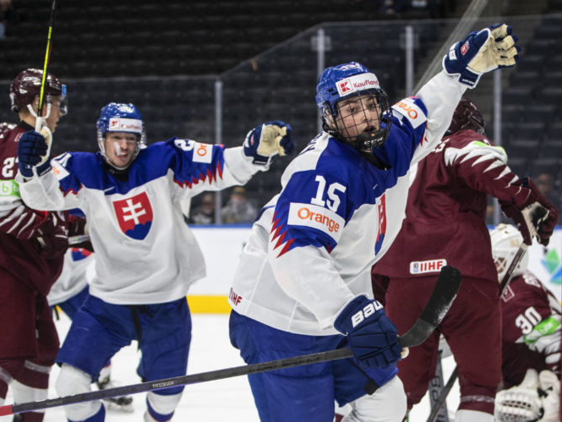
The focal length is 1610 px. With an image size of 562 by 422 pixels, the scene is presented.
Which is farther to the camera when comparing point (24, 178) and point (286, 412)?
point (24, 178)

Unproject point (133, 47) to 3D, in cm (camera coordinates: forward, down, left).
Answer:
(1877, -190, 172)

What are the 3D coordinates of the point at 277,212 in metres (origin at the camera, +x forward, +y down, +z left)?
(3.54, 0.00, 0.01)

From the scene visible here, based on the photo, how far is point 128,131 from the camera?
5.35 metres

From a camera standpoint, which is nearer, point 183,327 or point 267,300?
point 267,300

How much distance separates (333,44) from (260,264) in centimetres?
867

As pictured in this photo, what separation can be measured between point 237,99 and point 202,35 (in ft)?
20.8

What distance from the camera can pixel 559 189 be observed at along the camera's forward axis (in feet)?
36.8

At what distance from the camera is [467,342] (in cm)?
503

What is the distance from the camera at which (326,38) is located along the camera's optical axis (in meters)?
12.5

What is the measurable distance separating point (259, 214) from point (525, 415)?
6.86 ft

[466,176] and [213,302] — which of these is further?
[213,302]

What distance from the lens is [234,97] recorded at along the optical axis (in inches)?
493

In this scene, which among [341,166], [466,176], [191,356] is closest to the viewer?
[341,166]

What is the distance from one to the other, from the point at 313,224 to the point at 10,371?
2123 mm

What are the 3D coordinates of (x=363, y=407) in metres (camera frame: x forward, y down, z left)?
(3.88, 0.47, -0.20)

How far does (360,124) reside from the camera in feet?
12.2

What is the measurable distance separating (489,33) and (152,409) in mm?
1954

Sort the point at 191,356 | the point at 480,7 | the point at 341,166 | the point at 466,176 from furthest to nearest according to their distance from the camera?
the point at 480,7 > the point at 191,356 > the point at 466,176 > the point at 341,166

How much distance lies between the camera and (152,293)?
210 inches

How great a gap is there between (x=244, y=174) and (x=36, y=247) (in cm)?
81

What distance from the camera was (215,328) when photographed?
415 inches

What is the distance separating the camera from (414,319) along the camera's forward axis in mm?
5218
